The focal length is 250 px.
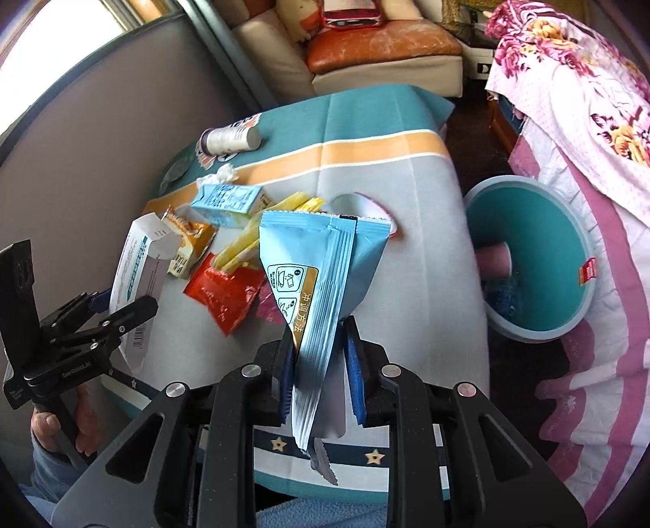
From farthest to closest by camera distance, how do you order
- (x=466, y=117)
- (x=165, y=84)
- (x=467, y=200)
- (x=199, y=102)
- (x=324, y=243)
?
(x=466, y=117)
(x=199, y=102)
(x=165, y=84)
(x=467, y=200)
(x=324, y=243)

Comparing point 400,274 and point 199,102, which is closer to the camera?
point 400,274

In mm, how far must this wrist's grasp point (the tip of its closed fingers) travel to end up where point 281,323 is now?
98

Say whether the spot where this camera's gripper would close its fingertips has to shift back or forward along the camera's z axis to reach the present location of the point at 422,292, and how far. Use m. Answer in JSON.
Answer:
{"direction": "forward", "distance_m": 0.080}

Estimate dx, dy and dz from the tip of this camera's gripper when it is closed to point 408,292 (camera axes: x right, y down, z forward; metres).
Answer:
(0.078, -0.009, 0.084)

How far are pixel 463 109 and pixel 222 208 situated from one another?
4.224 ft

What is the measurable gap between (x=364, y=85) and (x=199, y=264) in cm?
92.9

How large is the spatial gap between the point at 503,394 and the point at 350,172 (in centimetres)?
62.7

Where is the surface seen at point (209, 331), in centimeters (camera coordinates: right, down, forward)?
(-13.2, 8.2, 26.6)

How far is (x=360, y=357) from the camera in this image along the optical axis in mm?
87

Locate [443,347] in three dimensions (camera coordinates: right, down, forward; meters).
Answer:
(0.103, 0.072, 0.184)

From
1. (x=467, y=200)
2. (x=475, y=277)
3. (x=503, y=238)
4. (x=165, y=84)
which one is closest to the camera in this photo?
(x=475, y=277)

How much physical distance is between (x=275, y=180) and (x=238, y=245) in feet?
0.421

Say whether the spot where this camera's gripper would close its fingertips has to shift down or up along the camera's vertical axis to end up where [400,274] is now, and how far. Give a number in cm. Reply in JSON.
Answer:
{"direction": "up", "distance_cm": 2.4}

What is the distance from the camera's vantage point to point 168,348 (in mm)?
276

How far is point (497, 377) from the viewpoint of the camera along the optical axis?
45.6 cm

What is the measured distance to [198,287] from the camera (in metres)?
0.270

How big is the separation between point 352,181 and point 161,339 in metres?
0.333

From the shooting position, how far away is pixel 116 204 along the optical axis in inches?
17.03

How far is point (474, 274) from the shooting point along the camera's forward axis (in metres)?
0.200

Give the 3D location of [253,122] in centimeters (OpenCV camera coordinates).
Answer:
(-13.5, -27.9, 43.0)

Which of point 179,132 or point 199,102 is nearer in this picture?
point 179,132

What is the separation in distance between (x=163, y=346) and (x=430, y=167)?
1.359ft

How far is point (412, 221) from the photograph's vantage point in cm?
24.0

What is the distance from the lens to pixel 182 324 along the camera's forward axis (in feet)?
0.933

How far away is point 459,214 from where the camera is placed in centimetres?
22.6

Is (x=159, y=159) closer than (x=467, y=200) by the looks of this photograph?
No
